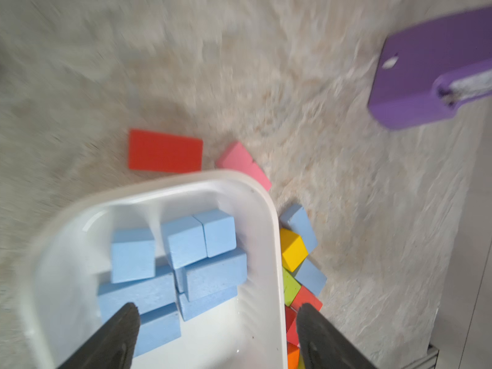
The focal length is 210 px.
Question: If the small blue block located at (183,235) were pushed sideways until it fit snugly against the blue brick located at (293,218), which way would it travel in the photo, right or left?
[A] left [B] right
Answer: [B]

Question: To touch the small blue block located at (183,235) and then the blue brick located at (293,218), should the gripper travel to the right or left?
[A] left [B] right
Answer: [B]

